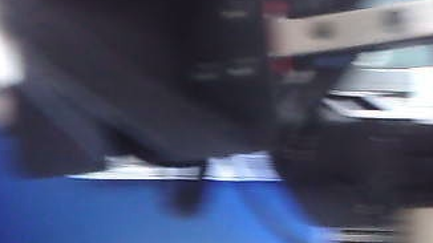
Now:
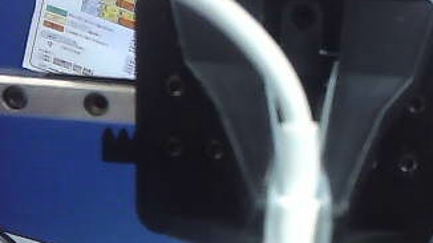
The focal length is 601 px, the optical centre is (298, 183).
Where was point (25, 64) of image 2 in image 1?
hidden
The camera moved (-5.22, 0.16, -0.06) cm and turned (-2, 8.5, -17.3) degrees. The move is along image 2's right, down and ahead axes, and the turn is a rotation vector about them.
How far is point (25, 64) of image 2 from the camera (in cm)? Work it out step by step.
In image 1: hidden, so can't triangulate
Depth ≈ 70.4 cm
